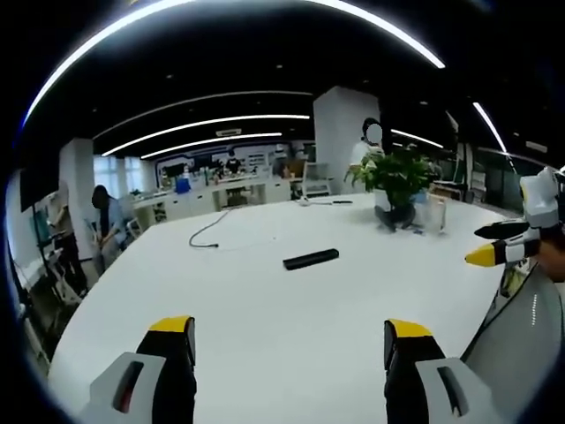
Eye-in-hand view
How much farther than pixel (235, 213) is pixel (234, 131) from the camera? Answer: 3125 millimetres.
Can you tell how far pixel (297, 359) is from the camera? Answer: 212 millimetres.
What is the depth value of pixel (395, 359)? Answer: 60 millimetres.
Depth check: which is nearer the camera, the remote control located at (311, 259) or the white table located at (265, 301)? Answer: The white table.
